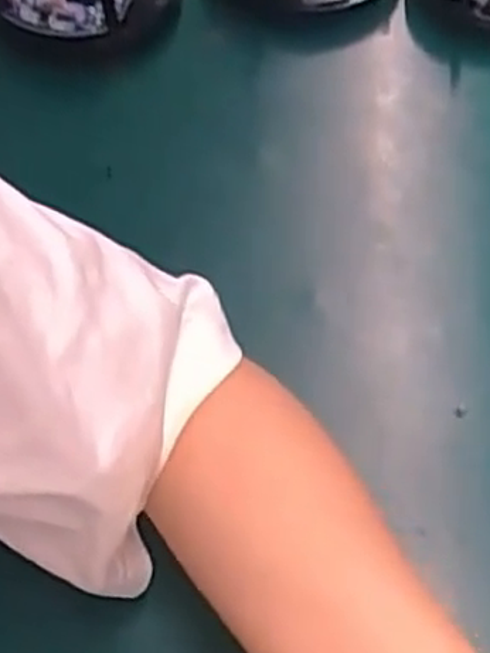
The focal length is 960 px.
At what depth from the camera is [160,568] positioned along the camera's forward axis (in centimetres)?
33.9

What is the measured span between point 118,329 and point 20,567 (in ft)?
0.36

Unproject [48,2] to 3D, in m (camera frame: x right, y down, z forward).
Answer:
(-0.096, -0.158, 0.506)

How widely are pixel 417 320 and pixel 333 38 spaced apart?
7.11 inches

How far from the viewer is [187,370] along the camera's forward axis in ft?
1.04

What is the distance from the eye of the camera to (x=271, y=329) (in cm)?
43.0

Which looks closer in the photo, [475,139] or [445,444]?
[445,444]

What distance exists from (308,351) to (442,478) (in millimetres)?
81

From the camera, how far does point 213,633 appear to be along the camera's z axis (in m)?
0.33

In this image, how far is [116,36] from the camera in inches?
19.79

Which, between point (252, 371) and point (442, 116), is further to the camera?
point (442, 116)

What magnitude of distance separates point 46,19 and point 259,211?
0.15m

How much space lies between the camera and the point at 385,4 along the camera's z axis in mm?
533

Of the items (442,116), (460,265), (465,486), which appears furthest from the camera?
(442,116)

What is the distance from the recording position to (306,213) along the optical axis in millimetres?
458

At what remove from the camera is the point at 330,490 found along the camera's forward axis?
295 millimetres

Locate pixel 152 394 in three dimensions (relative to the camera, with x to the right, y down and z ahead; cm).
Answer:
(-2.8, 2.1, 29.3)

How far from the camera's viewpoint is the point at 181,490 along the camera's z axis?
31.5 centimetres

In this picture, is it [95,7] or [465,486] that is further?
[95,7]

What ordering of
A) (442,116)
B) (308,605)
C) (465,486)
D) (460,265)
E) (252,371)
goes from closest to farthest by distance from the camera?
(308,605) < (252,371) < (465,486) < (460,265) < (442,116)

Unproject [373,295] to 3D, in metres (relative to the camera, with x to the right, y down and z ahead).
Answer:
(0.058, -0.013, 0.436)

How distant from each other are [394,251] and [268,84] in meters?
0.11

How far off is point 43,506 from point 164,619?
0.236 feet
